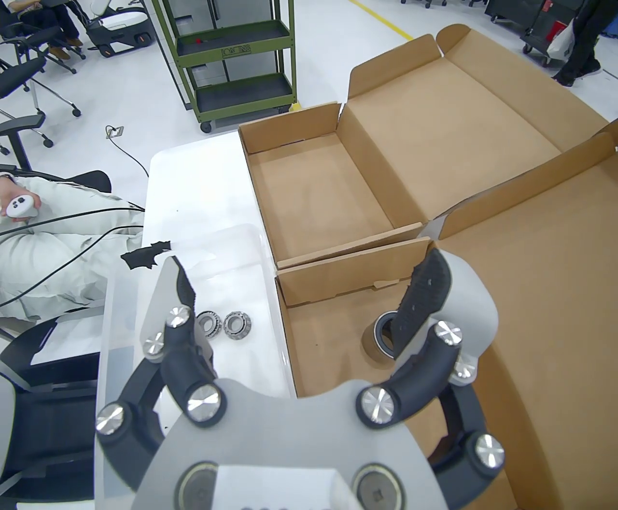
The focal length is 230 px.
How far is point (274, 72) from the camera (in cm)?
152.6
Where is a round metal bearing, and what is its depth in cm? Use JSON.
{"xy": [237, 324], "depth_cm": 32.5}
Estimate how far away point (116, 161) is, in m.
1.39
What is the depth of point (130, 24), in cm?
204.5
